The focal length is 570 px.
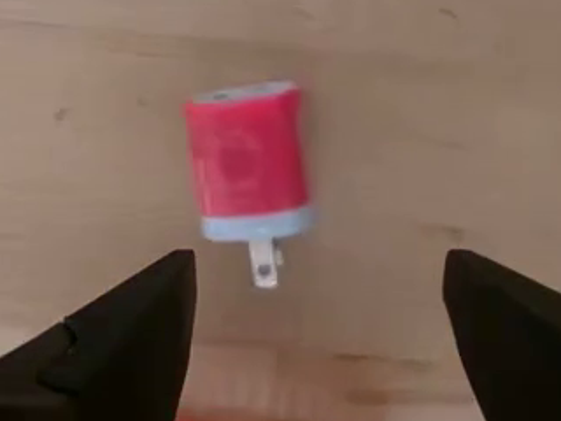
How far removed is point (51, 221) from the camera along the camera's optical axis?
0.558 feet

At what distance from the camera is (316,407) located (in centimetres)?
19.4

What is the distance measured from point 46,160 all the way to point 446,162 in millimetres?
115

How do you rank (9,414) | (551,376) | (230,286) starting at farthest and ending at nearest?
(230,286), (551,376), (9,414)

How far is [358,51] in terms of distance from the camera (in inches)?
5.97

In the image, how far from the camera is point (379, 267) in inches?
6.90

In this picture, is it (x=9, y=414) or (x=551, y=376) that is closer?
(x=9, y=414)

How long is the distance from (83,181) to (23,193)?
0.019 metres

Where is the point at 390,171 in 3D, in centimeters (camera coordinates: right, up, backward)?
(3.2, 1.2, -16.4)

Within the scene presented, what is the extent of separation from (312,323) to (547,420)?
110 millimetres

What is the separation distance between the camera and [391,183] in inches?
6.51

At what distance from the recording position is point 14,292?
0.179 metres

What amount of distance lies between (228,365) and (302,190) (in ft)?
0.241

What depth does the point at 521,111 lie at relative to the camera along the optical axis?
15.8cm

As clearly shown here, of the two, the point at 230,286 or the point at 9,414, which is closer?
the point at 9,414

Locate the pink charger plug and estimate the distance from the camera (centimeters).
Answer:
(246, 164), 13.6 centimeters

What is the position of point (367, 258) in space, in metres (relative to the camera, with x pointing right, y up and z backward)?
(0.026, -0.014, -0.174)

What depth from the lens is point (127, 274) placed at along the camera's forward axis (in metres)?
0.176
